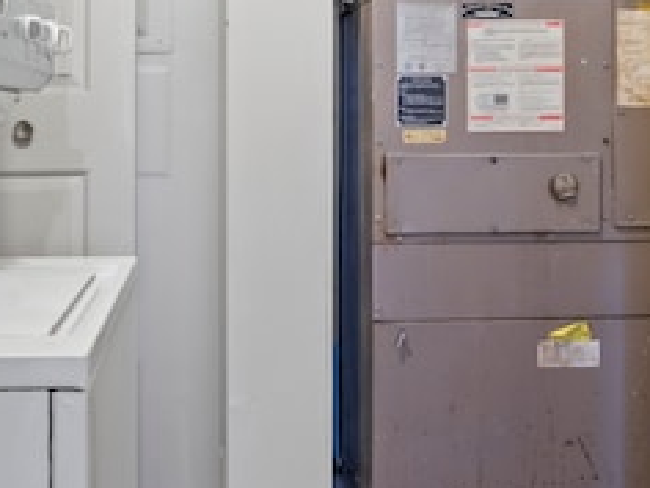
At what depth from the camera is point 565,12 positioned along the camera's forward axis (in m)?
2.03

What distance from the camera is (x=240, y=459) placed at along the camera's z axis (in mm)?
2232

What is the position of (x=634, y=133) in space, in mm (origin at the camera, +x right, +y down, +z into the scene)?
(732, -270, 2096)

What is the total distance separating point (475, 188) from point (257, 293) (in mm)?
590

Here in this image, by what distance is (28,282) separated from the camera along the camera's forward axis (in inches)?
66.8

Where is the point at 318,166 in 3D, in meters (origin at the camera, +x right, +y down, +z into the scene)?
(-0.02, -0.20, 2.17)

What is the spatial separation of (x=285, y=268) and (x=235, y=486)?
0.54 meters

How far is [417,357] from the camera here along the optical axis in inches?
83.5

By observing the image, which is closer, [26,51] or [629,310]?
[26,51]

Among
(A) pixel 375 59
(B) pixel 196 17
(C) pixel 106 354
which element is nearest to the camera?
(C) pixel 106 354

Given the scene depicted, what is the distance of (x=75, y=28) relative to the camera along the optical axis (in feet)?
7.88

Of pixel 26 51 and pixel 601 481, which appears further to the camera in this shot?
pixel 601 481

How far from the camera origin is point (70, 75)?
242 cm

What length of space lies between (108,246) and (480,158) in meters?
1.10

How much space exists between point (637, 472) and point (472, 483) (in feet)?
1.34

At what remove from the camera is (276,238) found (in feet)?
7.16

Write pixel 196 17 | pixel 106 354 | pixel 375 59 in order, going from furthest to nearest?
pixel 196 17 → pixel 375 59 → pixel 106 354

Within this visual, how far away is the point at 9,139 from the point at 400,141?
114cm

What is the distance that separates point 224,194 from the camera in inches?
90.4

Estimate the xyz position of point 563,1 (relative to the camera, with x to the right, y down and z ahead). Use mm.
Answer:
(559, -575, 2025)

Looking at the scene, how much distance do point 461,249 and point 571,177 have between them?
31cm

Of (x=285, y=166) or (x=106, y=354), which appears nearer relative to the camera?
(x=106, y=354)

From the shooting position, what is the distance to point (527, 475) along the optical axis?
2.21 m
